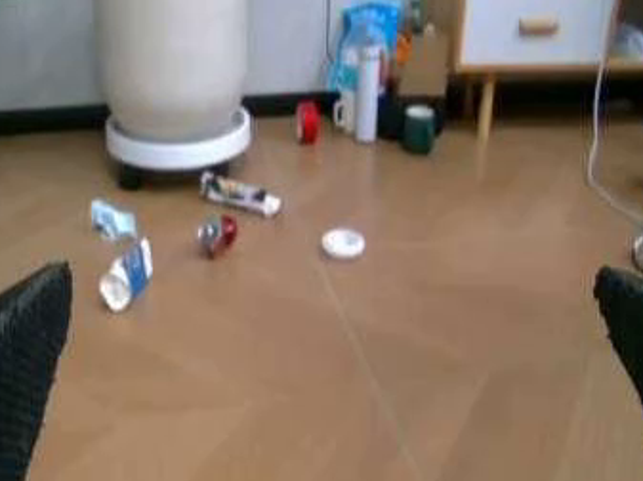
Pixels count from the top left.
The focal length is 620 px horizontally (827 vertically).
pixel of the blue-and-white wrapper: (123, 273)
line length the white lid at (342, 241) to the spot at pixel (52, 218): 0.69 m
